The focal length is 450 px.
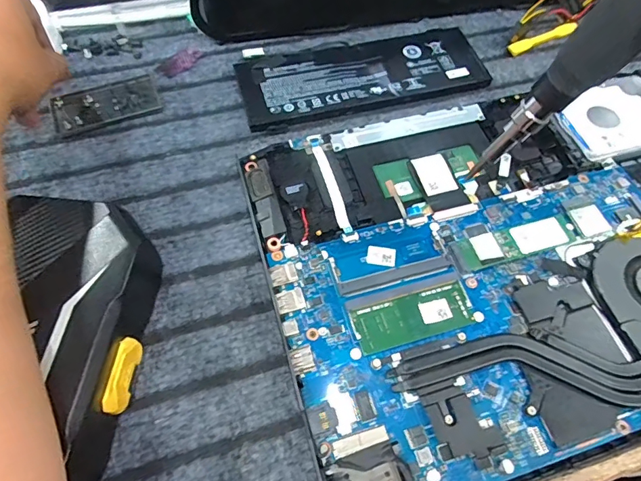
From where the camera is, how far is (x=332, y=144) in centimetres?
33.3

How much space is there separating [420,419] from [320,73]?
0.912 feet

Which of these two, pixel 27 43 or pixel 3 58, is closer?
pixel 3 58

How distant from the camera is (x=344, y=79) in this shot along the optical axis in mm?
375

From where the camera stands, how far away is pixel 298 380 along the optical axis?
0.801ft

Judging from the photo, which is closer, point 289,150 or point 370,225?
point 370,225

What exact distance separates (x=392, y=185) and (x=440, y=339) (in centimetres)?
11.7

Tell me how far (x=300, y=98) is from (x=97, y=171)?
0.532ft

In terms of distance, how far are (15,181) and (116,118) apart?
3.33 inches

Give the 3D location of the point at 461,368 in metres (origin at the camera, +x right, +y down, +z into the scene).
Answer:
(0.079, 0.071, 0.247)

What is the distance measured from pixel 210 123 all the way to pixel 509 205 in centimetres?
23.4

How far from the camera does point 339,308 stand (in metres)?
0.265

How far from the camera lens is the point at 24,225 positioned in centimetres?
25.5

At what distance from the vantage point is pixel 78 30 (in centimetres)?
39.5

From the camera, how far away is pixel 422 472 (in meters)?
0.222

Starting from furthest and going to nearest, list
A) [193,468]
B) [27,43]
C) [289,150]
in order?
[289,150], [27,43], [193,468]

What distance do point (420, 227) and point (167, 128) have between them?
21.2 centimetres

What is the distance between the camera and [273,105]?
0.358 m

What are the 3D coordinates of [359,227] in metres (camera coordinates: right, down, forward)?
(0.026, -0.009, 0.294)

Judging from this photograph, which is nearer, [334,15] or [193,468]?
[193,468]

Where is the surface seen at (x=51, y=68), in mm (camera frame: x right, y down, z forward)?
(-170, -109, 292)

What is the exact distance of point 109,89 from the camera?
0.371 m

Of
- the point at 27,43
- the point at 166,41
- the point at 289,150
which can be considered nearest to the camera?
the point at 27,43
